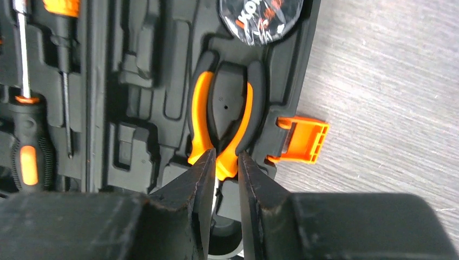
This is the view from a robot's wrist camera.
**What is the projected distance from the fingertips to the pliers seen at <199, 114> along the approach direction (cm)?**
The pliers seen at <199, 114> is 4.2 cm ahead.

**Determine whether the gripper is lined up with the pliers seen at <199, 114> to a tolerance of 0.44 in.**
No

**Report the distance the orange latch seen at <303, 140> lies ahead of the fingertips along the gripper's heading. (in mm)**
38 mm forward.

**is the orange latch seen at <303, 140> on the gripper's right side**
Yes

